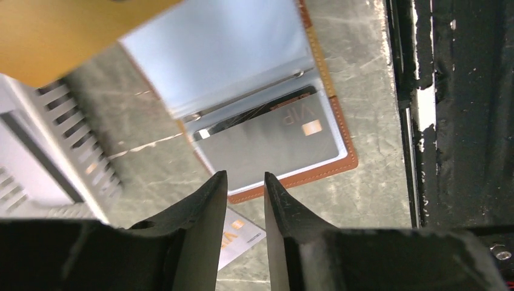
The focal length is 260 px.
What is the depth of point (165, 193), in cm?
22.1
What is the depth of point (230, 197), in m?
0.22
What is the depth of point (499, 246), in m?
0.21
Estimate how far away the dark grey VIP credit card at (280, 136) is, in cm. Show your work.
Physical size ≈ 9.2 cm
Opposite edges: (208, 163), (327, 120)
Size in the image = √((327 − 208)² + (163 − 120)²) = 127 px
Distance from the camera = focal length × physical size ÷ size in the image = 260 × 9.2 ÷ 127 = 18.8 cm
